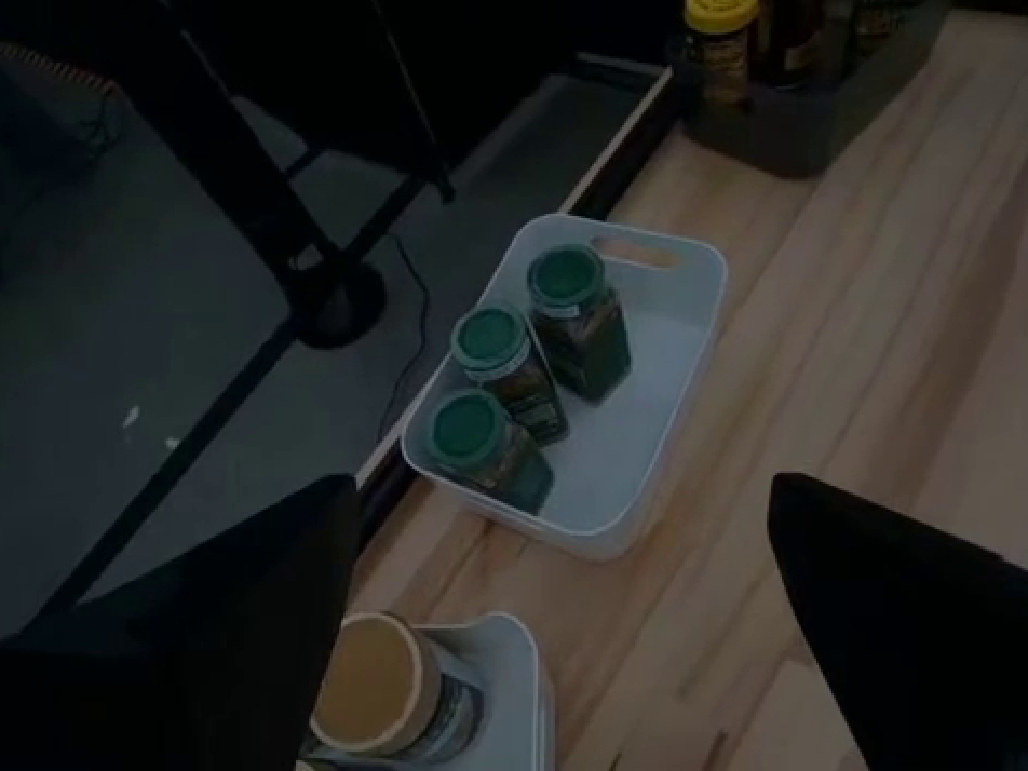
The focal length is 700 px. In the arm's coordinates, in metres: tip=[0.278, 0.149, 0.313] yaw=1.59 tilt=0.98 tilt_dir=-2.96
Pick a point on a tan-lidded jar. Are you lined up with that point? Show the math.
Tan-lidded jar: at (400, 705)
Where the gripper would land if it went straight down: (677, 763)
Gap right in the image ≈ -0.108 m
Gap up in the image ≈ 0.012 m
Image right, in the arm's axes = (cos(yaw), sin(yaw)) = (cos(1.59), sin(1.59)) = (-0.019, 1.000)
Image up, in the arm's axes = (-sin(yaw), cos(yaw)) = (-1.000, -0.019)
Move = gap right × image right + gap up × image up = -0.108 × (-0.019, 1.000) + 0.012 × (-1.000, -0.019) = (-0.010, -0.108) m
Goal = tip + move = (0.278, 0.149) + (-0.010, -0.108) = (0.268, 0.041) m
Distance to move = √((-0.010)² + (-0.108)²) = 0.108 m
Lined up (within 0.02 m)? 0.108 ≥ 0.02, so no
